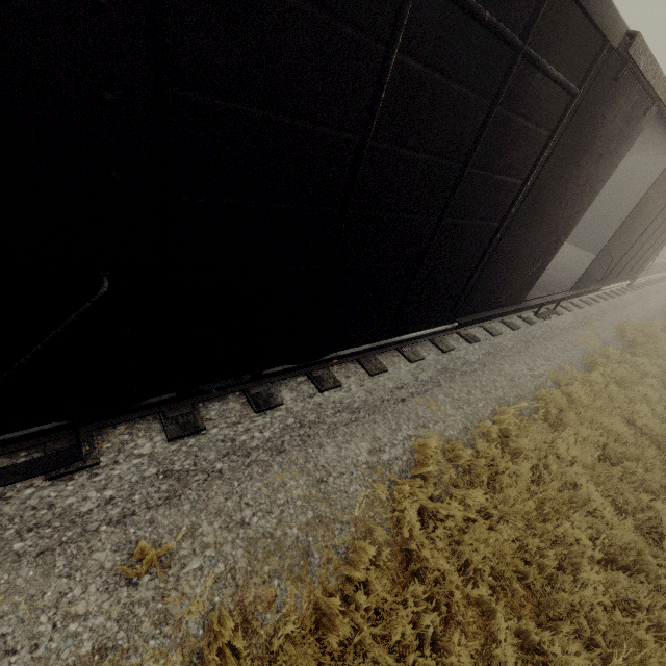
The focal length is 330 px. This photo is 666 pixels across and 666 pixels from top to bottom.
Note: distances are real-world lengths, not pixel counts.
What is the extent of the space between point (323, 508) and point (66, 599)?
2.28 metres

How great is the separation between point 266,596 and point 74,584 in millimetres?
1587

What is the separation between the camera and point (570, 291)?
8.41m

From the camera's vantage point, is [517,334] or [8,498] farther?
[517,334]

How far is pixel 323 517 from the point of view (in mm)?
3695

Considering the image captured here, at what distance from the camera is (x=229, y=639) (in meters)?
2.66

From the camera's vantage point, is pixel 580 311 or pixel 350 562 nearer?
pixel 350 562

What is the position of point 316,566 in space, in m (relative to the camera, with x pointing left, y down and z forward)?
(0.17, 2.41, 3.44)

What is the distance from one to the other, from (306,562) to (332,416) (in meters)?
1.77

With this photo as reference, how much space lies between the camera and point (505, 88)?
283 centimetres

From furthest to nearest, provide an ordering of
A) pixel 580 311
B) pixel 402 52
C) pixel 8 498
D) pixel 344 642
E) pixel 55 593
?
pixel 580 311, pixel 344 642, pixel 8 498, pixel 55 593, pixel 402 52

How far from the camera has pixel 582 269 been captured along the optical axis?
11062 millimetres

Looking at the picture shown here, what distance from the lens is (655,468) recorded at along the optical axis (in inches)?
237

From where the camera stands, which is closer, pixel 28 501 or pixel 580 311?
pixel 28 501

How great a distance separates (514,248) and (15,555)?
6.45 meters

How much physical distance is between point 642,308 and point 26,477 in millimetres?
20494

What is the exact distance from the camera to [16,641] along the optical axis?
235 cm

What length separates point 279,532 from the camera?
3.42 m

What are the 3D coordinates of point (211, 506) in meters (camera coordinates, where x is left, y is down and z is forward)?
(1.24, 1.78, 3.42)

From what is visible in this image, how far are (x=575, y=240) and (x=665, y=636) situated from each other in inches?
576

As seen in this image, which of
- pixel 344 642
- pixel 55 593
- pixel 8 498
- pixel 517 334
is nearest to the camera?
pixel 55 593

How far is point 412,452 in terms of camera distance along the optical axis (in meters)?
4.74

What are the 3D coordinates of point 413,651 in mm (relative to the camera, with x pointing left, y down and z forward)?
(-752, 2973, 3104)
